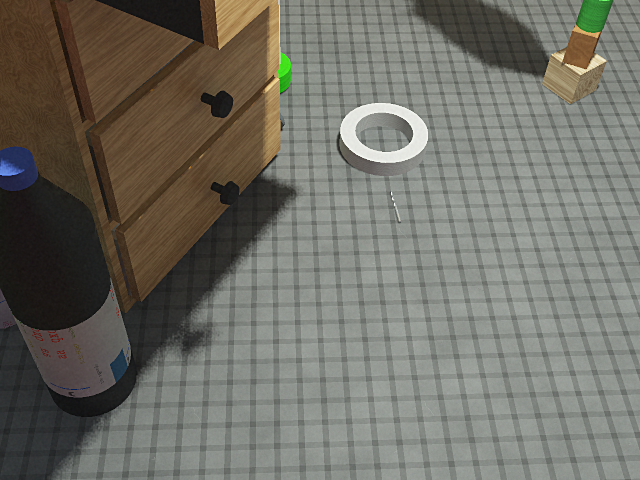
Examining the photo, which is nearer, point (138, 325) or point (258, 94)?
point (138, 325)

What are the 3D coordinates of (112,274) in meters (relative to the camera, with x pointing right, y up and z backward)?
(-0.214, -0.036, -0.814)

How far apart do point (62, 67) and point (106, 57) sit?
39 millimetres

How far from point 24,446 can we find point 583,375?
569mm

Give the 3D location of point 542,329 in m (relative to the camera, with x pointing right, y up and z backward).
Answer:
(0.244, -0.098, -0.866)

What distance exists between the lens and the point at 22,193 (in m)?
0.58

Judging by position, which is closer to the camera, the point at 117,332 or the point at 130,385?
the point at 117,332

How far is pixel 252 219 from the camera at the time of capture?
37.68 inches

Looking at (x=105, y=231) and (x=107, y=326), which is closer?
(x=107, y=326)

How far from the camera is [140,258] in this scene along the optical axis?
819mm

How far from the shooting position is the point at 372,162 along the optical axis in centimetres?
99.6

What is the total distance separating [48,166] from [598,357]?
0.59 metres

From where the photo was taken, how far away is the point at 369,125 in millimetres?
1066

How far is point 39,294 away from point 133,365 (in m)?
0.20

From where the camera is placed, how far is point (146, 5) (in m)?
0.53

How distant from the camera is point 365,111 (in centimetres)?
105.4

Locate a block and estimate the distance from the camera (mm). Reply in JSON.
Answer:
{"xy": [581, 47], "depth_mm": 1056}

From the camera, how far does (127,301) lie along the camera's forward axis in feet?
2.81
